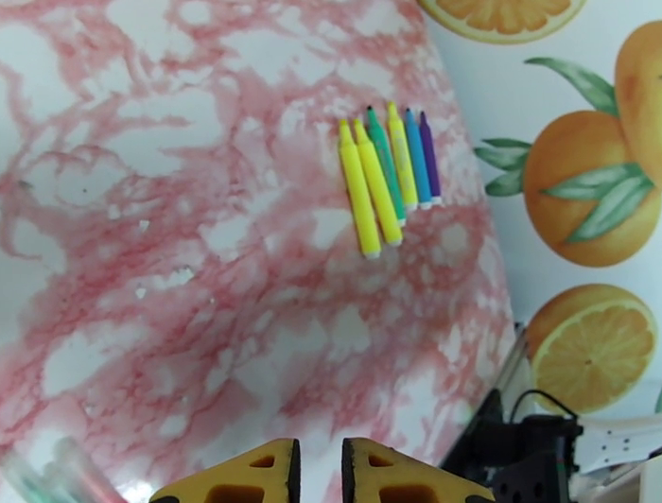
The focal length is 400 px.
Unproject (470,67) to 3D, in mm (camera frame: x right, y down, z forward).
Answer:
(250, -327, 628)

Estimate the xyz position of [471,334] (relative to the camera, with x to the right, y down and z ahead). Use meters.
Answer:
(0.183, 0.107, 0.494)

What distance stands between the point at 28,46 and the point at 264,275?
0.708 ft

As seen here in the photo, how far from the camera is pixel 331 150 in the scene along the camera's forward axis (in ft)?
1.100

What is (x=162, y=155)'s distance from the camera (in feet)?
0.715

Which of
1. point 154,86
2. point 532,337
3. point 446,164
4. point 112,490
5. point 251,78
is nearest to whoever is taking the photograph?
point 112,490

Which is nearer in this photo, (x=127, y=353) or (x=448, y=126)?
(x=127, y=353)

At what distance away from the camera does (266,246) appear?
0.877 ft

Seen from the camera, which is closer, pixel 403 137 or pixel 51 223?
pixel 51 223

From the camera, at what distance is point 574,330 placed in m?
0.628

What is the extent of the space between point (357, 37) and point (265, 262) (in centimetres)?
29.6

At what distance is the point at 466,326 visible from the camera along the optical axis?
0.484 metres

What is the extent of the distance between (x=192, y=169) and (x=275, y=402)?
15.8 centimetres

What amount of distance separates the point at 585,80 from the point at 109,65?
659 millimetres

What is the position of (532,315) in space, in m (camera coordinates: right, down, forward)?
(0.380, 0.118, 0.678)

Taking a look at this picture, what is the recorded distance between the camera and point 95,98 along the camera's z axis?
0.614 ft

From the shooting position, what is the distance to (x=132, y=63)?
206 mm

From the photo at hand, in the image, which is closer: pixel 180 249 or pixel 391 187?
pixel 180 249

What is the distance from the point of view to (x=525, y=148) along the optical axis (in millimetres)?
613

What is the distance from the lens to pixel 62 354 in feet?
0.517

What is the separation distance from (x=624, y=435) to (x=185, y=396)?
442 millimetres

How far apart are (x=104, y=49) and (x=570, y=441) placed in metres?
0.547

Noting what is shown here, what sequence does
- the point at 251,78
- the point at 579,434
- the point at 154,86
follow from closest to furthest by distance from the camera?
the point at 154,86 → the point at 251,78 → the point at 579,434
